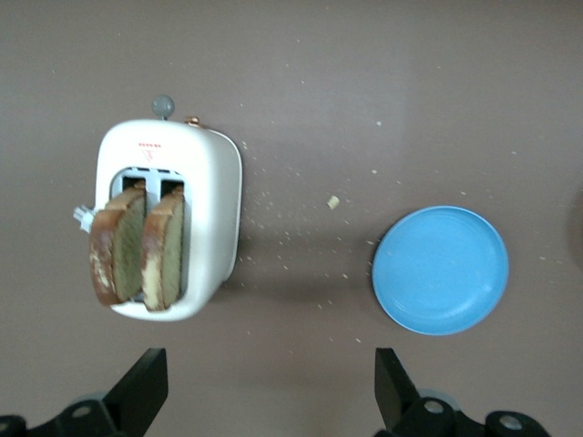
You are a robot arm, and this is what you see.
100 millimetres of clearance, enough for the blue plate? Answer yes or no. No.
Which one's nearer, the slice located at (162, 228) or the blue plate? The slice.
